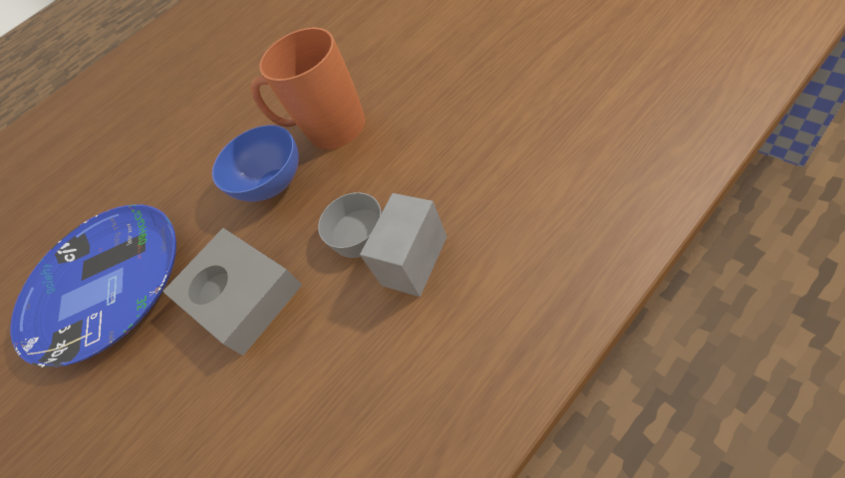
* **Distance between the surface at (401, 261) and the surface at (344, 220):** 0.146 m
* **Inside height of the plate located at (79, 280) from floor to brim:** 0.019 m
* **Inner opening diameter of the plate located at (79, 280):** 0.207 m
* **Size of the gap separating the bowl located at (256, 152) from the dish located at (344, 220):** 0.070 m
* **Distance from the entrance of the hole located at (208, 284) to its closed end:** 0.017 m
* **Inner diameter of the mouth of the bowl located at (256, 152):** 0.101 m
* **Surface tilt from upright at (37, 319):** 61°
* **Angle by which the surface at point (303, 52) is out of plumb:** 0°
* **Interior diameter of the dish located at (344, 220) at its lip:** 0.068 m
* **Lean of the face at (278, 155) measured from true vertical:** 47°
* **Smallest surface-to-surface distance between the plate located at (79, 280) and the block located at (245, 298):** 0.019 m
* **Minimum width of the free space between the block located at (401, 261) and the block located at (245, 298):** 0.090 m
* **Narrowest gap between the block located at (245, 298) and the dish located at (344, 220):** 0.046 m
